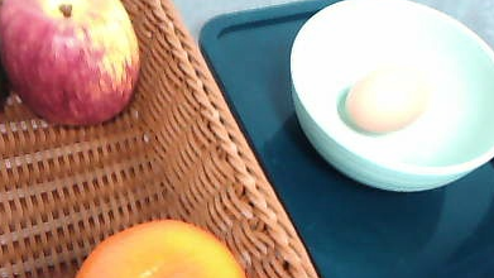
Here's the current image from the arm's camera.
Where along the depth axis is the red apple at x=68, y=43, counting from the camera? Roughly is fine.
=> Estimated at 11 inches.
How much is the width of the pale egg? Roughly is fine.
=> Maybe 2 inches.
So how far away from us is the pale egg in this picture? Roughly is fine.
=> Maybe 14 inches.
